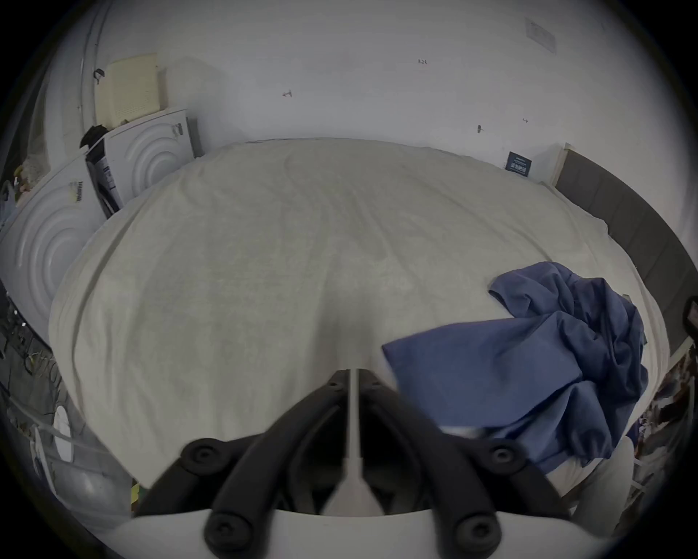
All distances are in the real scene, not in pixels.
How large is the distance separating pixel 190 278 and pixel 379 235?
0.25 m

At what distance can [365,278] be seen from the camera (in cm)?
21.3

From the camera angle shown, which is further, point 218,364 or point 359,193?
point 359,193

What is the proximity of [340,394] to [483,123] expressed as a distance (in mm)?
1248

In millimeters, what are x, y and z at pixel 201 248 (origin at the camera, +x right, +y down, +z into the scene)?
(-208, -45, 242)

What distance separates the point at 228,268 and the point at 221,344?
9.9 cm

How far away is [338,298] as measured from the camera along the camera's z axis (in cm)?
19.5

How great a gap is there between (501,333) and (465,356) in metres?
0.05

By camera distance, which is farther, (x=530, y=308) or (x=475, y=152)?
(x=475, y=152)

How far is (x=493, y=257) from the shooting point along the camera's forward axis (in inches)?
9.87

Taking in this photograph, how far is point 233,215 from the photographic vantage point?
0.978ft

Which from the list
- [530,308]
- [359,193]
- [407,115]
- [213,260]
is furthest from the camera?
[407,115]

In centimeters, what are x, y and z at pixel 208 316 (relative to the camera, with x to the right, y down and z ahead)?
(-14.1, 3.6, 17.4)

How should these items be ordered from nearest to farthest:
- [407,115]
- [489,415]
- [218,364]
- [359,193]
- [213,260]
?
[489,415]
[218,364]
[213,260]
[359,193]
[407,115]

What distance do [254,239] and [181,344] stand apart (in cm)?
15.9

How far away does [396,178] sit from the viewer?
41.2cm

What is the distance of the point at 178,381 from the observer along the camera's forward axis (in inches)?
4.98

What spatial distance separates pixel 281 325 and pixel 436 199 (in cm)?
34.8

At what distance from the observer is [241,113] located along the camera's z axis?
78.9 centimetres

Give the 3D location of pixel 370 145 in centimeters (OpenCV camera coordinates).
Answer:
(8.5, -53.3, 70.4)

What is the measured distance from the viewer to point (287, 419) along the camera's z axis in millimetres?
62

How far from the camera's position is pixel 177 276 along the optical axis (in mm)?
206
